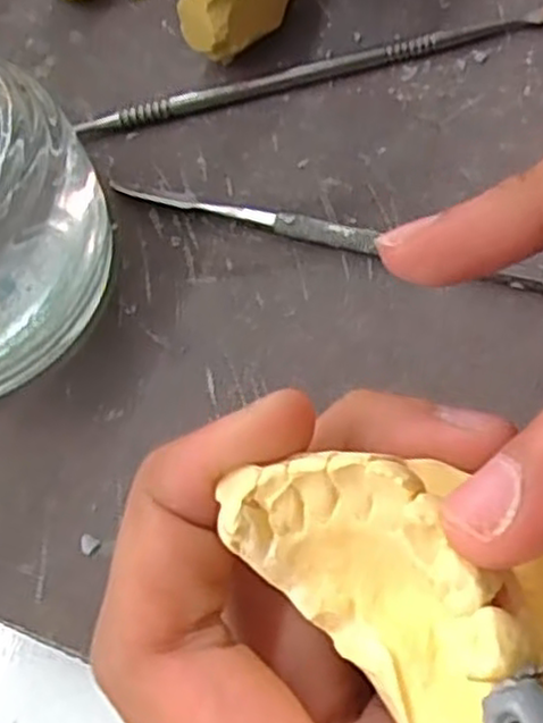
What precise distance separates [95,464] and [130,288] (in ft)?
0.141

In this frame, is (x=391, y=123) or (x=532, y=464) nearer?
(x=532, y=464)

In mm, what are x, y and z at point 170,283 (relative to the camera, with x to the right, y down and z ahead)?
(-23, -18, 192)

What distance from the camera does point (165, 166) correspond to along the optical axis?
0.208 meters

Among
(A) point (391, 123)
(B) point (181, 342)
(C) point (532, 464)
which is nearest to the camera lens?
(C) point (532, 464)

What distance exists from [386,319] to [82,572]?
3.25 inches

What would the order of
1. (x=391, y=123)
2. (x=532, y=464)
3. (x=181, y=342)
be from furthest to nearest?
(x=391, y=123), (x=181, y=342), (x=532, y=464)

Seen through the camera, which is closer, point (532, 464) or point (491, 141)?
point (532, 464)

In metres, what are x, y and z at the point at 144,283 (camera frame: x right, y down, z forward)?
(-0.029, -0.018, 0.193)

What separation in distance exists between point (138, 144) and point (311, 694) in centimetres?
14.8

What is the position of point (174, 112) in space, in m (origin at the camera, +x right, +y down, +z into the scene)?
(-0.025, -0.064, 0.213)

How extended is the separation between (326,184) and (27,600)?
0.114m

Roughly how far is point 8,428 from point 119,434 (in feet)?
0.081

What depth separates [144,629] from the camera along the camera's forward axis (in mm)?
101

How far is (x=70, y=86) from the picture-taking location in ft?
0.733

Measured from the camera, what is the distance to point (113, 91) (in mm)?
222

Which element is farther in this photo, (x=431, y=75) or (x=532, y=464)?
(x=431, y=75)

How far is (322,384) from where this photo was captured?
17.6 centimetres

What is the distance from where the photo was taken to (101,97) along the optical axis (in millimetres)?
221

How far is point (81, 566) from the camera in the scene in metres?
0.163

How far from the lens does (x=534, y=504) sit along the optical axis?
0.282 feet

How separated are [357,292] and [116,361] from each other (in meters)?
0.056

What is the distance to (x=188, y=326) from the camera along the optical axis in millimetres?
187
